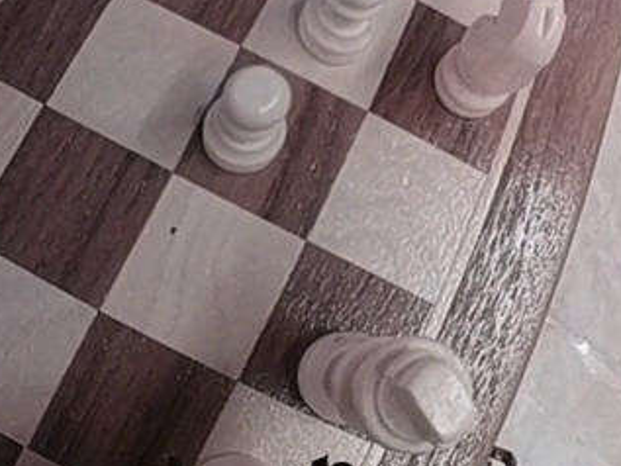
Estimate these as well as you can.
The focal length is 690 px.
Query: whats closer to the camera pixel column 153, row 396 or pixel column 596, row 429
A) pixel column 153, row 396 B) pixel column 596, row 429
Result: A
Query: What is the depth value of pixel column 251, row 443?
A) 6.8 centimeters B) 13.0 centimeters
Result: B
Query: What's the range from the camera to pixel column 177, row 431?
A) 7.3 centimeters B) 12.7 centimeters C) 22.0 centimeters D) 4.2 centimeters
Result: B
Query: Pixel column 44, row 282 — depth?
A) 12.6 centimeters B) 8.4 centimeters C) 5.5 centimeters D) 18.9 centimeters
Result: A
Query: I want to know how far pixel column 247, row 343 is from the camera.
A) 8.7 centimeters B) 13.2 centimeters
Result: B
